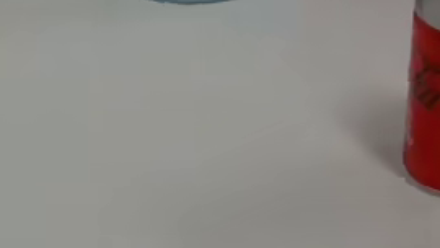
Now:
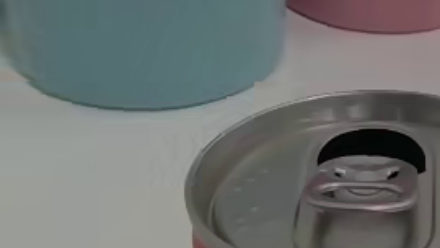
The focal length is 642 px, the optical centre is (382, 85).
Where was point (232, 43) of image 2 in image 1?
out of view
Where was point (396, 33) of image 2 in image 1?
out of view
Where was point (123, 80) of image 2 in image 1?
out of view
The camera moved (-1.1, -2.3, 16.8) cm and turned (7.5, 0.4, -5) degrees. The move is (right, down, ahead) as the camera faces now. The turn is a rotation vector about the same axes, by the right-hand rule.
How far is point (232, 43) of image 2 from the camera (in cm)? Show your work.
Same point in image 1: out of view, so can't triangulate
Depth by eye ≈ 32.6 cm
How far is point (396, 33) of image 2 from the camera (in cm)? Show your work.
Same point in image 1: out of view, so can't triangulate
Depth by eye ≈ 42.8 cm
